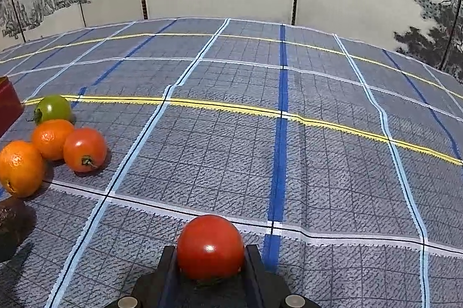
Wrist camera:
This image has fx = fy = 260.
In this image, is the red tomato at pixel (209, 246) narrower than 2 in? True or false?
true
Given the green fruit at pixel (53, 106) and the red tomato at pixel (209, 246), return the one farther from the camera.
the green fruit
